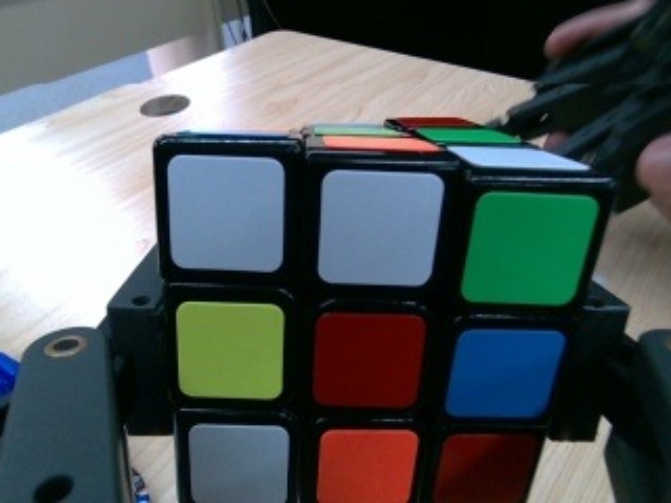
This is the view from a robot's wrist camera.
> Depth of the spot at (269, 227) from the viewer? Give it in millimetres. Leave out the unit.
66
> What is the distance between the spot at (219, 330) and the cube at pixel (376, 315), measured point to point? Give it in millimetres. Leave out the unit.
24
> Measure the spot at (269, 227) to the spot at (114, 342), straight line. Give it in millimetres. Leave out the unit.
33
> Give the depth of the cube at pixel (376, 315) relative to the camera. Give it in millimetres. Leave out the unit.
69
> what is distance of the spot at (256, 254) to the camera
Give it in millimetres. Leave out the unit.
67
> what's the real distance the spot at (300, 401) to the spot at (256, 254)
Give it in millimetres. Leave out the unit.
25
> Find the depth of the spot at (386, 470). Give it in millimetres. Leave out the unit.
76
